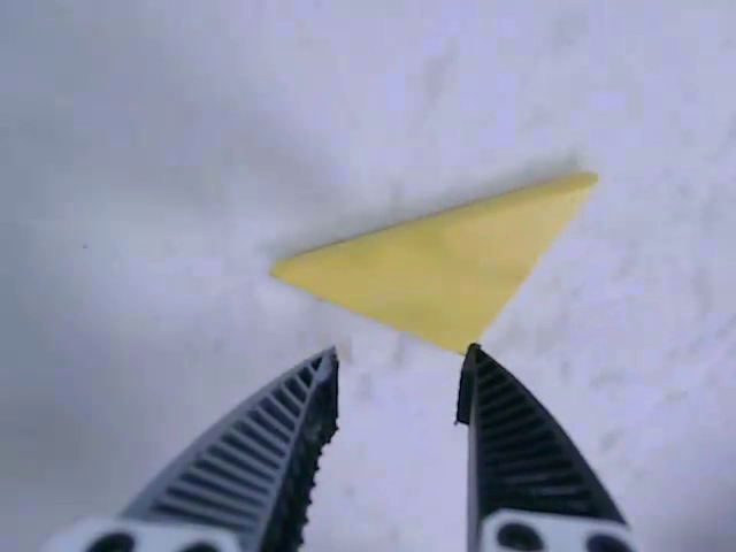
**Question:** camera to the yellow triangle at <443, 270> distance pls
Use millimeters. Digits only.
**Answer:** 163

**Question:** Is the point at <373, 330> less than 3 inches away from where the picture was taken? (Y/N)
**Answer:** N

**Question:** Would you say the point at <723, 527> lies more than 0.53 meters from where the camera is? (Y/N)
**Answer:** N

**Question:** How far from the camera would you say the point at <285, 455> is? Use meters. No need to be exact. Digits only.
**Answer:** 0.09

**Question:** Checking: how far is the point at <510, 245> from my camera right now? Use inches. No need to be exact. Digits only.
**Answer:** 6

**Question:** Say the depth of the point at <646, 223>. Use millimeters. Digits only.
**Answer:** 161

